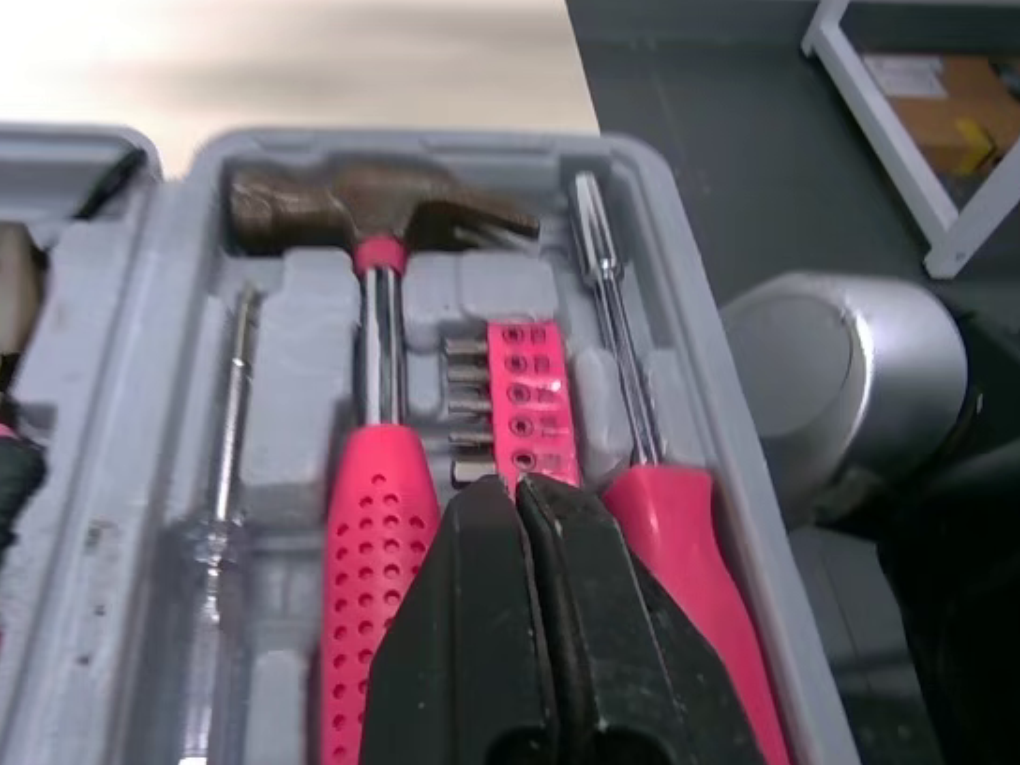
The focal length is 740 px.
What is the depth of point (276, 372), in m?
0.14
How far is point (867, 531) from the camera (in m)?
0.28
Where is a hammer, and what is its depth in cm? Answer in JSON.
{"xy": [375, 209], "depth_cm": 16.9}
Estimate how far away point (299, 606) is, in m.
0.13
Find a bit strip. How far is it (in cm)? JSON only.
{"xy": [524, 396], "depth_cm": 14.7}
